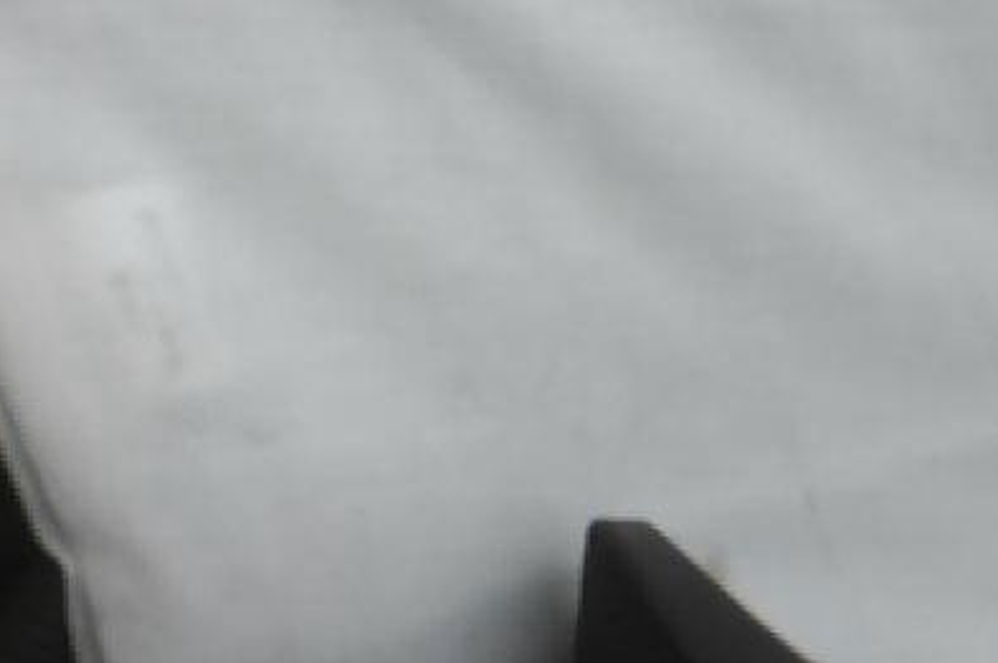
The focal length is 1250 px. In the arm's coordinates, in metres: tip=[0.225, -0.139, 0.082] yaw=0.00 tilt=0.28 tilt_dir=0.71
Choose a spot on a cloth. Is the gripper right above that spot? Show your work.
Cloth: at (436, 150)
Spot straight below the gripper: (347, 602)
Offset right in the image ≈ 0.011 m
Offset up in the image ≈ 0.043 m
Image right, in the arm's axes = (cos(yaw), sin(yaw)) = (cos(0.00), sin(0.00)) = (1.000, 0.000)
Image up, in the arm's axes = (-sin(yaw), cos(yaw)) = (0.000, 1.000)
Move = offset right × image right + offset up × image up = 0.011 × (1.000, 0.000) + 0.043 × (0.000, 1.000) = (0.011, 0.043) m
Goal = tip + move = (0.225, -0.139) + (0.011, 0.043) = (0.236, -0.096) m
Distance to move = √(0.011² + 0.043²) = 0.044 m
Lined up (within 0.02 m)? 0.044 ≥ 0.02, so no
